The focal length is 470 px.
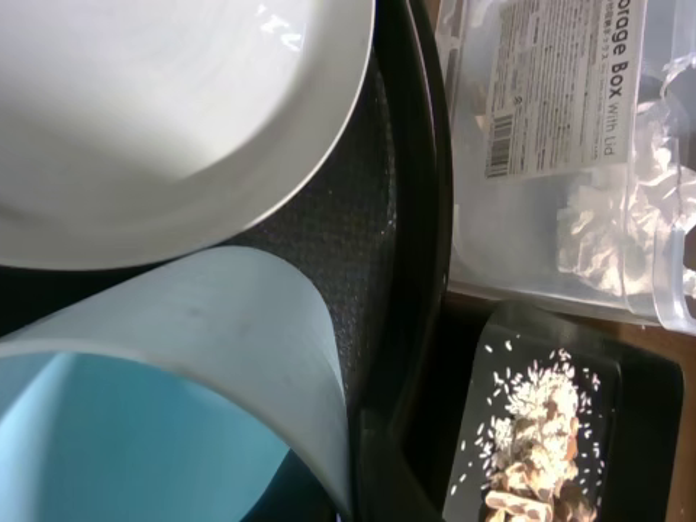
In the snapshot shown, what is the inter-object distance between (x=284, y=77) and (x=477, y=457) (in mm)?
216

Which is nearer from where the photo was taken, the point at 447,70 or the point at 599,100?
the point at 599,100

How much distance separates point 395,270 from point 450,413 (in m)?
0.06

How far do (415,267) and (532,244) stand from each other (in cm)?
10.6

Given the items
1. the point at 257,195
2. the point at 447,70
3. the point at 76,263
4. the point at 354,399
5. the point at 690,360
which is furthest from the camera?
the point at 690,360

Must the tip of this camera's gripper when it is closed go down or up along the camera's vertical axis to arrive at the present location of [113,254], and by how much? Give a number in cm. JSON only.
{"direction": "up", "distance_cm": 3.6}

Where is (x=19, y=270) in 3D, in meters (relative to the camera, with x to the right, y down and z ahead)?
(-0.089, 0.003, 0.125)

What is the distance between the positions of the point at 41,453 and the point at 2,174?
0.07 meters

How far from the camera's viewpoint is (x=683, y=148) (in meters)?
0.41

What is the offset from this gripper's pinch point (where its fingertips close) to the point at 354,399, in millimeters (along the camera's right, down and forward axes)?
(4, 24, 104)

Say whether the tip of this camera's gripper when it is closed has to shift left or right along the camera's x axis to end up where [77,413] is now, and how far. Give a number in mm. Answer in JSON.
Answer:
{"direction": "left", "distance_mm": 58}

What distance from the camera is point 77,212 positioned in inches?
5.05

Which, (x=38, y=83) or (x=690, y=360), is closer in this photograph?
(x=38, y=83)

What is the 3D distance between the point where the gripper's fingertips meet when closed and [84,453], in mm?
59

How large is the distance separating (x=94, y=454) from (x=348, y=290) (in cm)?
11.1

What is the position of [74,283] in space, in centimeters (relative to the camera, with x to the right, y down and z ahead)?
(-7.8, 0.6, 13.3)

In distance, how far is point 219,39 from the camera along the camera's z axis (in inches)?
6.08

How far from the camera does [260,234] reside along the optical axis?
0.17 m

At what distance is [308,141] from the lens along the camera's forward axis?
0.16 metres

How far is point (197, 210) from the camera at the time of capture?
14.4 centimetres

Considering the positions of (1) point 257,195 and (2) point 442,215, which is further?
(2) point 442,215

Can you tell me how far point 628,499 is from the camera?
35.6 centimetres

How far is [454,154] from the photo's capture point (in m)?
0.21

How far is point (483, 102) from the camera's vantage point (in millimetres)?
203

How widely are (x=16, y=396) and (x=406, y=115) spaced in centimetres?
16.8

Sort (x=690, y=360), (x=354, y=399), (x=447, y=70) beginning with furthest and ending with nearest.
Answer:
(x=690, y=360)
(x=447, y=70)
(x=354, y=399)

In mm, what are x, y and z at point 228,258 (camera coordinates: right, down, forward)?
(-36, -1, 140)
